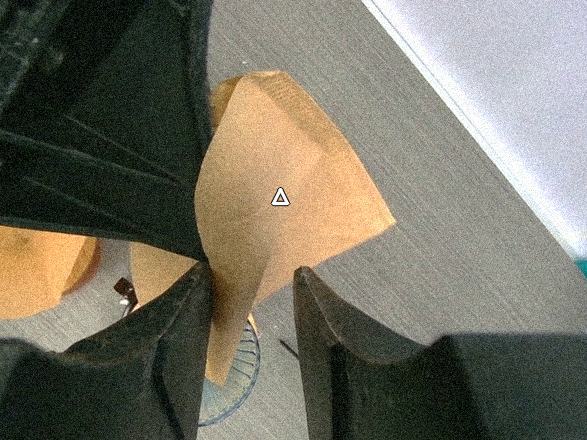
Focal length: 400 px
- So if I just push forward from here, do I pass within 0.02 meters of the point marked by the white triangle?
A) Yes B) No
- B
